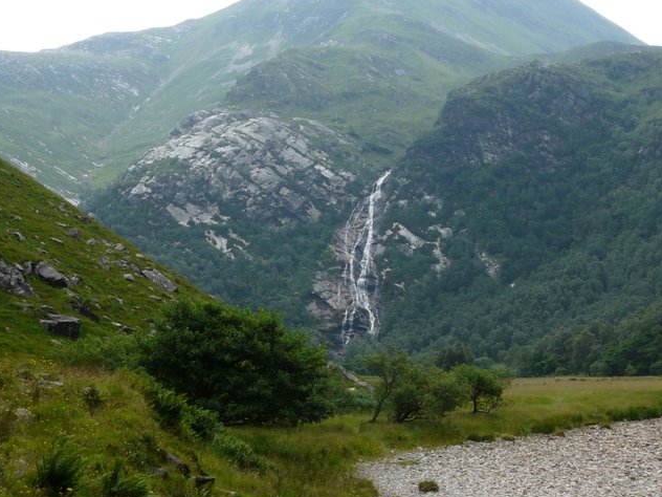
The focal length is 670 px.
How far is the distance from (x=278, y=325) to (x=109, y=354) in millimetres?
9855

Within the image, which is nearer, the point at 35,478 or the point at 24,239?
the point at 35,478

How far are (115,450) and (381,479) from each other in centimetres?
1932

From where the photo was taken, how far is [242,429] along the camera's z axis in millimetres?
36765

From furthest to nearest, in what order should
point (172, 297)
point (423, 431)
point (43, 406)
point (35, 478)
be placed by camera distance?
1. point (172, 297)
2. point (423, 431)
3. point (43, 406)
4. point (35, 478)

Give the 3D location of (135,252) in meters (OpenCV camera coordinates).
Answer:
(-22.55, 0.56, 81.81)

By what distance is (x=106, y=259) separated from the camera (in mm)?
73224

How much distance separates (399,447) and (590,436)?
50.7ft

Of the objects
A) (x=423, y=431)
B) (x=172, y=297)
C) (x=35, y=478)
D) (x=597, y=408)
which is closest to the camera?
(x=35, y=478)

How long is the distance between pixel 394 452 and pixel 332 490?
17.3 metres

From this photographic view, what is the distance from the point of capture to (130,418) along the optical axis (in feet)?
67.5

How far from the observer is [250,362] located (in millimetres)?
37710

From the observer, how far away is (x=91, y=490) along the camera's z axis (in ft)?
46.8

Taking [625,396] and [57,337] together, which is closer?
[57,337]

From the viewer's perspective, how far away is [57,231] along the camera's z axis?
2854 inches

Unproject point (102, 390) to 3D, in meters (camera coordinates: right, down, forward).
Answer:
(-7.19, 4.56, 22.23)

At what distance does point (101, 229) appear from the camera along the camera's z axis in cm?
8403

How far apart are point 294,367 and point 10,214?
139 ft

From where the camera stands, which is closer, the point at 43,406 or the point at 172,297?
the point at 43,406

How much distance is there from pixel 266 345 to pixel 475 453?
15.5 meters

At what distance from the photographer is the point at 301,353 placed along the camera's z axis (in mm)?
38862

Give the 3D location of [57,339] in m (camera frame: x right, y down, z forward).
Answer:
(-19.40, 6.59, 50.57)

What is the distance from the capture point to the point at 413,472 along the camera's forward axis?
1420 inches
